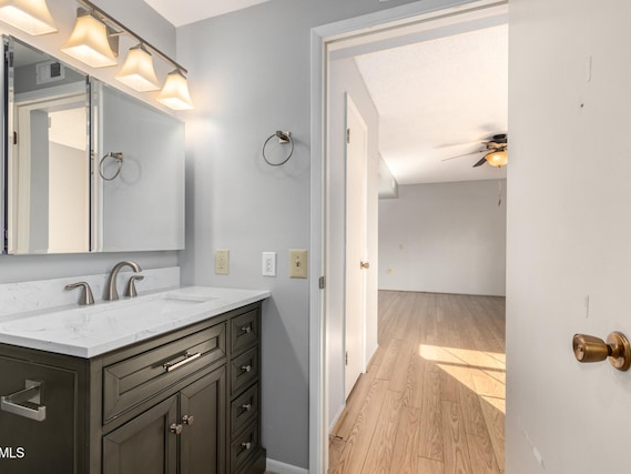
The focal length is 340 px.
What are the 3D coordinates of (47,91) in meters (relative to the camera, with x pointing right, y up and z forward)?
(-0.96, 0.52, 1.16)

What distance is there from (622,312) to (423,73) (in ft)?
7.61

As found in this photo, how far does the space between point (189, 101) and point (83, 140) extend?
0.58 metres

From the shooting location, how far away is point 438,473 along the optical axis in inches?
65.7

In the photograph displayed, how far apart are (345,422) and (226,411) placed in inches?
41.6

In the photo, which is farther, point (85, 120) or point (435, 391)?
point (435, 391)

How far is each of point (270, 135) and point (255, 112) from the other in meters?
0.15

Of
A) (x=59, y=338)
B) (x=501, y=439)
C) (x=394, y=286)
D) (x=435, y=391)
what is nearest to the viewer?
(x=59, y=338)

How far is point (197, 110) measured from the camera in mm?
1778

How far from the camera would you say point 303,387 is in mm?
1558

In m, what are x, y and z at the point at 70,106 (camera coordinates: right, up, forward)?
(-0.94, 0.50, 1.25)

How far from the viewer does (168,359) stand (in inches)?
41.7

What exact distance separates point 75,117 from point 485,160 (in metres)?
4.33

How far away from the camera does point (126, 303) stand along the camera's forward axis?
1.36 metres

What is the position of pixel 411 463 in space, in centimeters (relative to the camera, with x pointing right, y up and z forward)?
(49, -115, 174)

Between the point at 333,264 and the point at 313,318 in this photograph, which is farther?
the point at 333,264

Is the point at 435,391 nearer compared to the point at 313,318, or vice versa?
the point at 313,318

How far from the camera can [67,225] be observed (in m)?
1.24

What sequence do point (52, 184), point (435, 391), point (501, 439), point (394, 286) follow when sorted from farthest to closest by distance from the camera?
point (394, 286) → point (435, 391) → point (501, 439) → point (52, 184)

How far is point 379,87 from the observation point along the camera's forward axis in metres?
2.77

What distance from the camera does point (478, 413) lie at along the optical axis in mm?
2244

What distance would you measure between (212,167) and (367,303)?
76.7 inches

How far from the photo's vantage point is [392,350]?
350 cm
